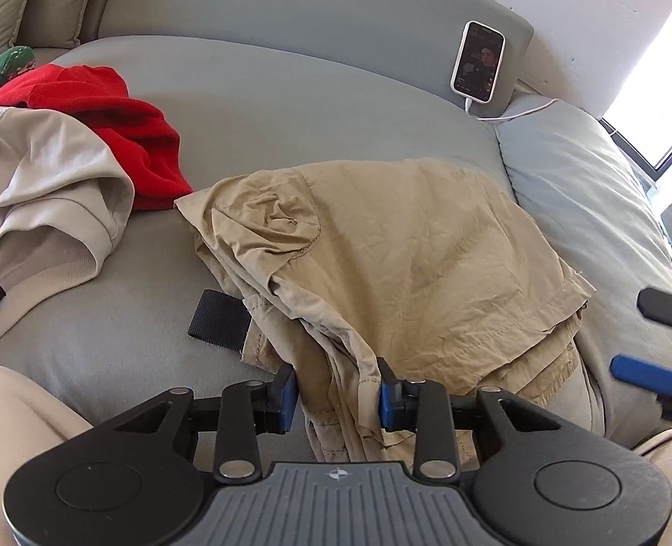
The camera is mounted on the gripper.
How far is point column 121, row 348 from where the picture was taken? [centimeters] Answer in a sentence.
Measured from the camera, point column 121, row 348 is 15 centimeters away.
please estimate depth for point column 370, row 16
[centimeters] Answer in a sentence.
Along the camera's viewing axis, point column 370, row 16 is 50 centimeters out.
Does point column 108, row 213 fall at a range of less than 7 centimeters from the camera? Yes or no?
No.
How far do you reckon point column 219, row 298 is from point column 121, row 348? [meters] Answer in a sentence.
The vector from point column 219, row 298 to point column 121, row 348 has a length of 0.06 meters.
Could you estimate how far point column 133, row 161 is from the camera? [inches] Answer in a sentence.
From the viewpoint of this photo, point column 133, row 161 is 7 inches away.
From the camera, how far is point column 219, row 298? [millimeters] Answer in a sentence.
Measured from the camera, point column 219, row 298 is 181 millimeters away.
